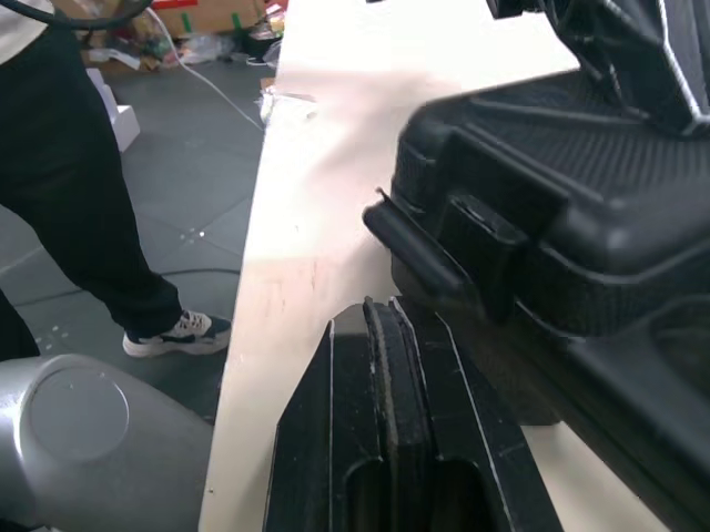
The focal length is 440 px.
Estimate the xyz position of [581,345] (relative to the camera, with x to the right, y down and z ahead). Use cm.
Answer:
(3.3, 1.1, 6.3)

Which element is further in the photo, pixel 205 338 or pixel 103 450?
pixel 205 338

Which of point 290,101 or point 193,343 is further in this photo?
point 193,343

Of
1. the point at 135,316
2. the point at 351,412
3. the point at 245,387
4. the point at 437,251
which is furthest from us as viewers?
the point at 135,316

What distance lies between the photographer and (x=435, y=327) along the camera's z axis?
0.234 feet

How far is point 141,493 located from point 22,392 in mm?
87

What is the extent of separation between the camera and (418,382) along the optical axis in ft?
0.208

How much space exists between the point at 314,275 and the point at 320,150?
0.286 ft

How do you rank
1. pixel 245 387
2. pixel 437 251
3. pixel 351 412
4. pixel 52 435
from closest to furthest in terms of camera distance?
pixel 351 412 < pixel 437 251 < pixel 245 387 < pixel 52 435

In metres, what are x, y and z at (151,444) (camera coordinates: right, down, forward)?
(-0.122, 0.104, 0.262)

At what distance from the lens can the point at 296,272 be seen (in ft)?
0.434

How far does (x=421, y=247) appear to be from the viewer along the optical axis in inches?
3.20

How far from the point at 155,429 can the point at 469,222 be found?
0.864ft

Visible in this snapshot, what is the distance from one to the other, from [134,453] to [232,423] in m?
0.196

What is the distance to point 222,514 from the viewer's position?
0.295 ft

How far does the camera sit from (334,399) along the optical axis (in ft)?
0.199

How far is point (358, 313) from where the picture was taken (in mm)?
76

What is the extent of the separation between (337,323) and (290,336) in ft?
0.148

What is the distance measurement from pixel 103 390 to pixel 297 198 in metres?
0.191

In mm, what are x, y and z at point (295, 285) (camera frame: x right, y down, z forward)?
(-17, 4, 128)

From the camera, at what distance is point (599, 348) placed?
2.42 inches

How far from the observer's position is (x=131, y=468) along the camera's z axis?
0.251 m

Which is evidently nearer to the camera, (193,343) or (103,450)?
(103,450)
